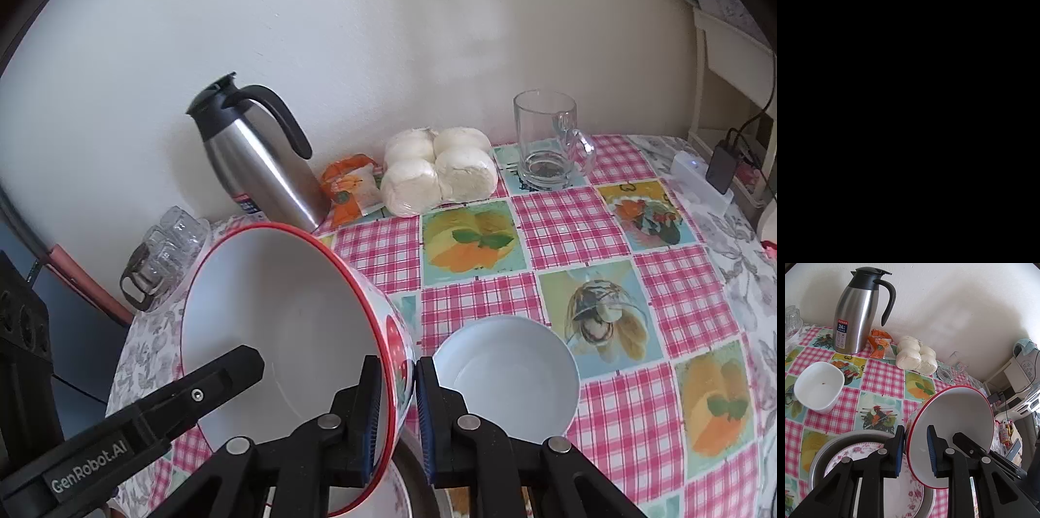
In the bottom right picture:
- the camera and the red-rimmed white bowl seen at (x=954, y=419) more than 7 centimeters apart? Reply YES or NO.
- YES.
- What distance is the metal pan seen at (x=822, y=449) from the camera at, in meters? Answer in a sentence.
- In this image, the depth of the metal pan seen at (x=822, y=449) is roughly 0.137 meters.
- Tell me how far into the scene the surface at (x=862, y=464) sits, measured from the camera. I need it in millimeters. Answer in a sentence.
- Measured from the camera, the surface at (x=862, y=464) is 66 millimeters away.
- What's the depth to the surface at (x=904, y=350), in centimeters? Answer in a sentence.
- From the viewpoint of this photo, the surface at (x=904, y=350) is 36.3 centimeters away.
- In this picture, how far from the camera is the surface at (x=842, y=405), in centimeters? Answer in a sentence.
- The surface at (x=842, y=405) sits 25.2 centimeters from the camera.
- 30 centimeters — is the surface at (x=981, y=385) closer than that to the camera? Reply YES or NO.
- NO.
